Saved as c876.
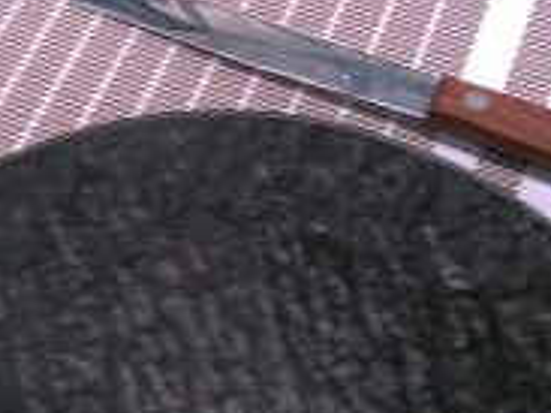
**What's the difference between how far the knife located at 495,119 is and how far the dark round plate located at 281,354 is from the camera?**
approximately 0.8 inches

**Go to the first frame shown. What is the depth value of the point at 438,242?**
approximately 5.6 inches

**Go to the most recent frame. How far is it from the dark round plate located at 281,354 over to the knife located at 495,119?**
approximately 3.0 inches

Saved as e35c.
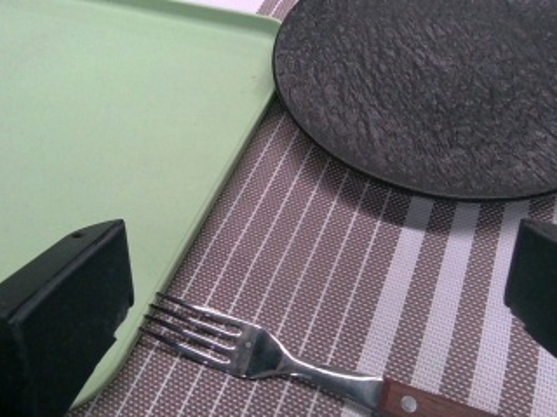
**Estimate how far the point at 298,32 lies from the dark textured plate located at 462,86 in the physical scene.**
approximately 4.2 inches

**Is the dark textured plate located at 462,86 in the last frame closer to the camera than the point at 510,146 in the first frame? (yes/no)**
no

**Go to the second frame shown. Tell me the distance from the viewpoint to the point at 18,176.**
approximately 9.3 inches

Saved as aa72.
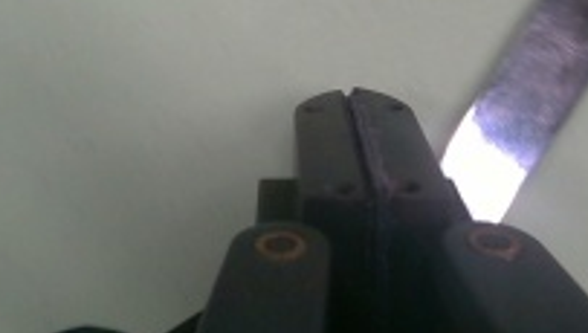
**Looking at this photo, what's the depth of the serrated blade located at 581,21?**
approximately 4.4 inches

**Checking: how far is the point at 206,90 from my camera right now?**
approximately 4.5 inches

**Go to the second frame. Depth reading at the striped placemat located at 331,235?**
approximately 7.7 inches

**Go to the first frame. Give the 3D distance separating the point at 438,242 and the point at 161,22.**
approximately 4.0 inches

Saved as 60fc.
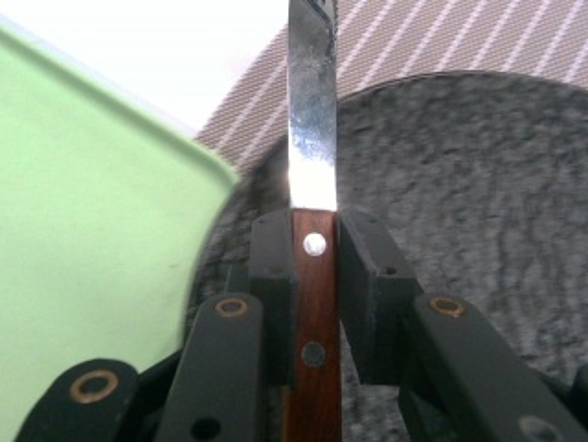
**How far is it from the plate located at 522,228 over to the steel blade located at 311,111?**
approximately 4.1 inches

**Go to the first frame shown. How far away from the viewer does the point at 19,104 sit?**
approximately 7.0 inches

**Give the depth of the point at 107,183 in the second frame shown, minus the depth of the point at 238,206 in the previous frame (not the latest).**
4.4 inches

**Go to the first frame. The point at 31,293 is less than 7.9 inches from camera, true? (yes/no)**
yes

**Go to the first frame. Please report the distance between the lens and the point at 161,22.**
approximately 7.3 inches

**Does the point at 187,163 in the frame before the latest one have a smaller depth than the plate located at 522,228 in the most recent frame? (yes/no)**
yes

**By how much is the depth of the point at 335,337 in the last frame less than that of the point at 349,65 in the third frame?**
0.9 inches

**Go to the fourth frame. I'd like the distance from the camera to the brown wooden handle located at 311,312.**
approximately 3.6 inches

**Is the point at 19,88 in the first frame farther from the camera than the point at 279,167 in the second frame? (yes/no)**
no

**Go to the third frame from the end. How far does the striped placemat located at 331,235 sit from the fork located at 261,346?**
approximately 2.6 inches

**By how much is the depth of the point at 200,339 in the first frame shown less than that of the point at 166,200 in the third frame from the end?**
2.9 inches

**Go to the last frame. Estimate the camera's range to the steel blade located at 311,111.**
approximately 3.9 inches

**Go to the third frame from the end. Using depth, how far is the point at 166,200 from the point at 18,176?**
approximately 4.0 inches

